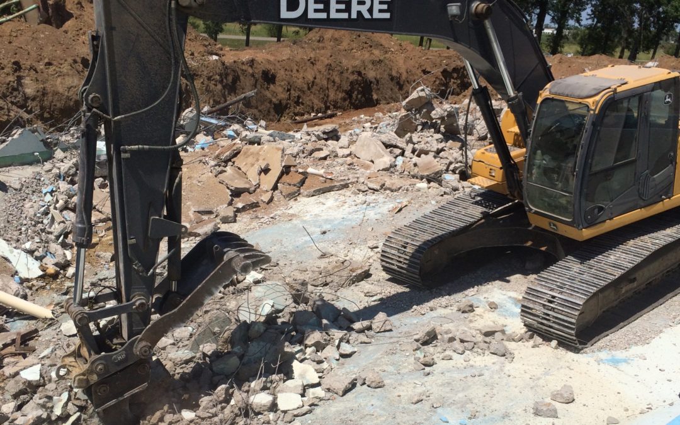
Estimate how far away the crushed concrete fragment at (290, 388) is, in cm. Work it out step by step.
Endpoints: (277, 388), (304, 389)
True size ≈ 21.7 cm
Apparent size = √((304 - 277)² + (389 - 388)²) = 27 px
Focal length ≈ 670 px
Depth = focal length · true size / apparent size = 670 · 21.7 / 27 = 538.5 cm
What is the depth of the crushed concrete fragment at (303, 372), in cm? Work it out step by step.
Endpoints: (291, 364), (319, 382)
True size ≈ 27.9 cm
Apparent size = √((319 - 291)² + (382 - 364)²) = 33 px
Depth = focal length · true size / apparent size = 670 · 27.9 / 33 = 566.5 cm
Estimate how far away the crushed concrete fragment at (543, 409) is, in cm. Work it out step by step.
Endpoints: (532, 408), (557, 410)
True size ≈ 18.8 cm
Apparent size = √((557 - 532)² + (410 - 408)²) = 25 px
Depth = focal length · true size / apparent size = 670 · 18.8 / 25 = 503.8 cm
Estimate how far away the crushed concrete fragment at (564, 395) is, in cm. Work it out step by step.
Endpoints: (550, 395), (574, 395)
True size ≈ 19.2 cm
Apparent size = 574 - 550 = 24 px
Depth = focal length · true size / apparent size = 670 · 19.2 / 24 = 536.0 cm
